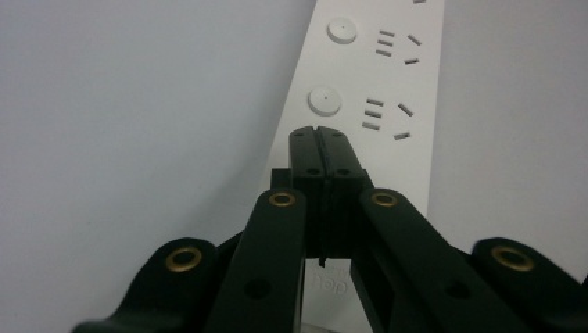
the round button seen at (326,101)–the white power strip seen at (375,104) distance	2.4cm
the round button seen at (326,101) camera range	13.8cm
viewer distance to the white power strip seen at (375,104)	14.1cm
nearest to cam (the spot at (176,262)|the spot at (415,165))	The spot at (176,262)
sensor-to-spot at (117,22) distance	18.2cm
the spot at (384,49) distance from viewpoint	15.4cm
